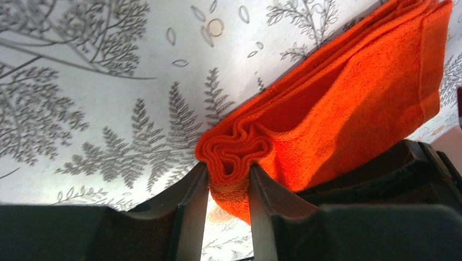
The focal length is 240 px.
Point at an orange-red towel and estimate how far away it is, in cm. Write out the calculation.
Pixel: (357, 98)
Edges: (213, 197), (446, 35)
Span in the image = sqrt((446 - 213)^2 + (197 - 35)^2) = 284 px
Actual span ≈ 17.9 cm
Distance = focal length * actual span / span in the image = 240 * 17.9 / 284 = 15.1 cm
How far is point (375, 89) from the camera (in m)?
0.157
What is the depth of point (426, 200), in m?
0.139
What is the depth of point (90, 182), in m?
0.123
